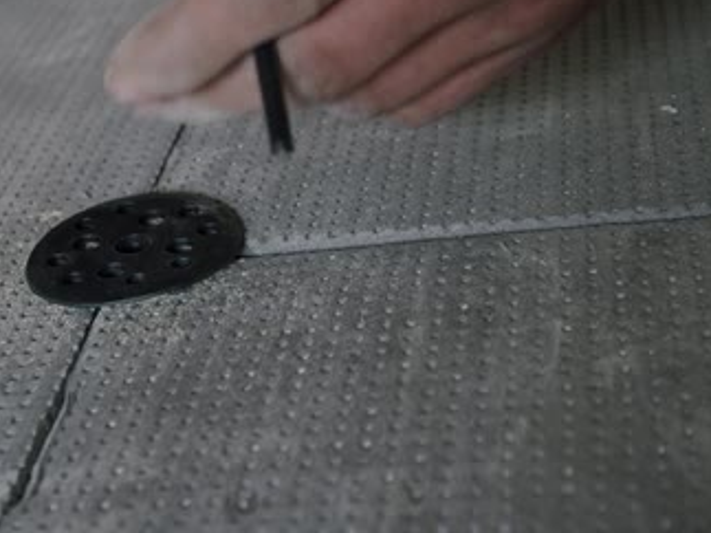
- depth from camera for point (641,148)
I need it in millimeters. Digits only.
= 408
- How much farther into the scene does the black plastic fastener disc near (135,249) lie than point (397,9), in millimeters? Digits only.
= 70
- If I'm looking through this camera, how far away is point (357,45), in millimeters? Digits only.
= 340
